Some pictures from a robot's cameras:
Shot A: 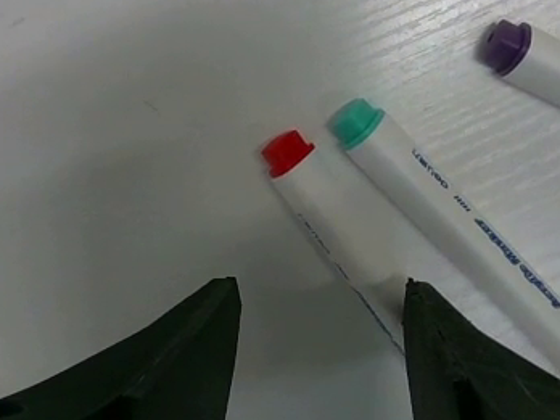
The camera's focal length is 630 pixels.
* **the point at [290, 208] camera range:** 15 cm
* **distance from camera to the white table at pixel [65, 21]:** 15 cm
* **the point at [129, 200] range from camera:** 16 cm
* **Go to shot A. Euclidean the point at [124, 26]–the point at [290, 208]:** 6 cm
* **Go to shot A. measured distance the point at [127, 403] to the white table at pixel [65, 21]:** 10 cm
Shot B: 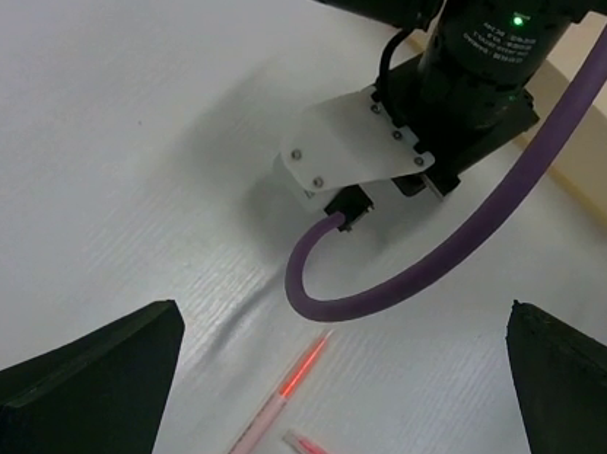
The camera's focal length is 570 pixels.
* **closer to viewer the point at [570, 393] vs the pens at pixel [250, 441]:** the point at [570, 393]
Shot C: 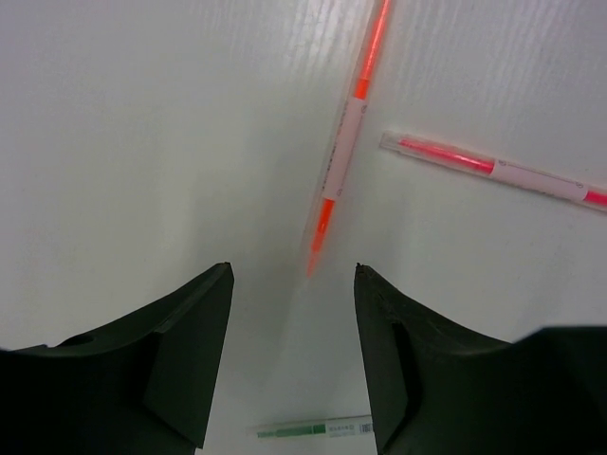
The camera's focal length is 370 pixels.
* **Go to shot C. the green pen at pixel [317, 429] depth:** 24 cm
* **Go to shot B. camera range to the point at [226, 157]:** 39 cm
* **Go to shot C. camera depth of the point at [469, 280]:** 20 cm
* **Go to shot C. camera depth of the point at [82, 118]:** 18 cm
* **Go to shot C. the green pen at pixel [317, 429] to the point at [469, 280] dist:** 14 cm
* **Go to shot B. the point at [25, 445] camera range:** 9 cm
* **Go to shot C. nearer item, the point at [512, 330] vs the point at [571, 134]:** the point at [571, 134]
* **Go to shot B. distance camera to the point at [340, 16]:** 45 cm
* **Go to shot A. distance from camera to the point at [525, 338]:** 16 cm
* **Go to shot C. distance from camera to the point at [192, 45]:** 17 cm
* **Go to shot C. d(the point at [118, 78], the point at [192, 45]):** 4 cm
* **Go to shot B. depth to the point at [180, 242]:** 37 cm
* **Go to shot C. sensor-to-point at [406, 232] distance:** 19 cm
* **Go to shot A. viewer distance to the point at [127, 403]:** 8 cm
